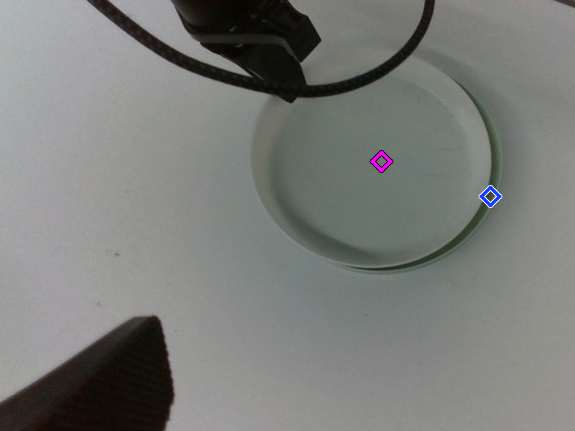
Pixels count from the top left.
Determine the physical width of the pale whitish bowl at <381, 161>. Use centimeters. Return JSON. {"estimate_cm": 19.0}
